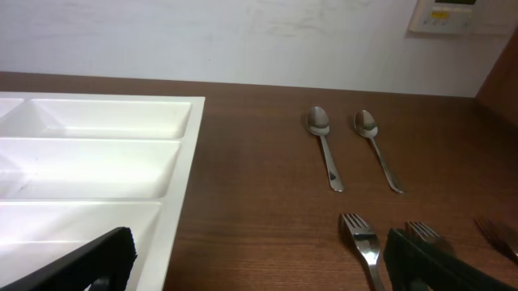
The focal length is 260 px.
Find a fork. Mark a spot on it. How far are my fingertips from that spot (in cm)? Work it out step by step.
Where the fingertips would meet: pixel (256, 240), depth ~ 9.5 cm
Fork: pixel (362, 242), depth ~ 26.8 cm
Forward = object depth - fingertip depth = 26.8 - 9.5 = 17.3 cm
Right of the fingertips ~ 10.9 cm
Down from the fingertips ~ 6.5 cm
Straight-line distance = sqrt(forward**2 + right**2 + down**2) = sqrt(17.3**2 + 10.9**2 + 6.5**2) = 21.5 cm
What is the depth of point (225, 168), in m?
0.368
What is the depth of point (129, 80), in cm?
58.7
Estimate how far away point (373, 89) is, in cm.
63.8
